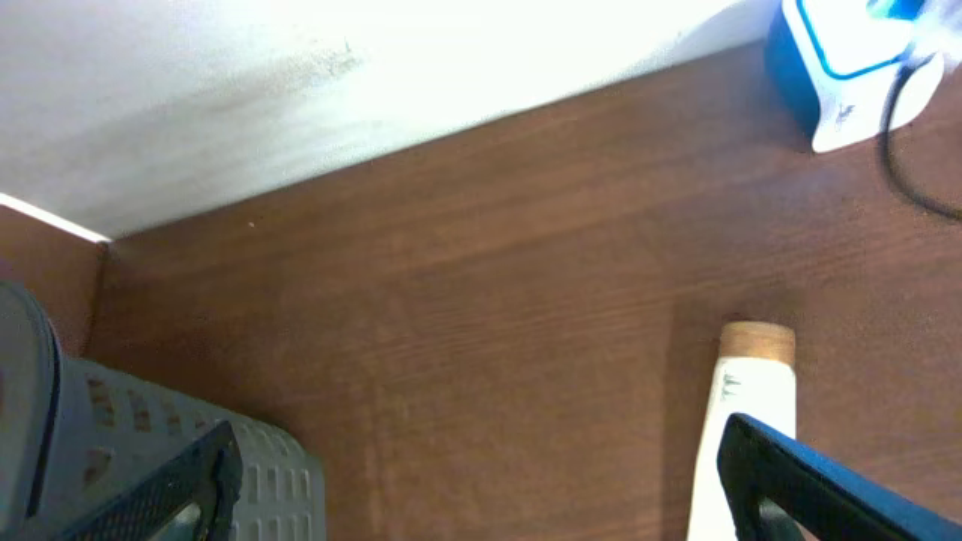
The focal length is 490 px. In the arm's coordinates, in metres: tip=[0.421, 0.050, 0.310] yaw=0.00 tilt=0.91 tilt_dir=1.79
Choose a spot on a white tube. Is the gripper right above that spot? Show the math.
White tube: pixel (753, 382)
Where the gripper would land: (589, 481)
Error right in the picture ≈ 0.119 m
Error up in the picture ≈ 0.062 m
Picture right, in the arm's axes = (cos(yaw), sin(yaw)) = (cos(0.00), sin(0.00)) = (1.000, 0.000)
Picture up, in the arm's axes = (-sin(yaw), cos(yaw)) = (0.000, 1.000)
Move = error right × picture right + error up × picture up = 0.119 × (1.000, 0.000) + 0.062 × (0.000, 1.000) = (0.119, 0.062) m
Target = tip + move = (0.421, 0.050) + (0.119, 0.062) = (0.540, 0.112) m
Distance to move = √(0.119² + 0.062²) = 0.134 m
Lined up (within 0.02 m)? 0.134 ≥ 0.02, so no
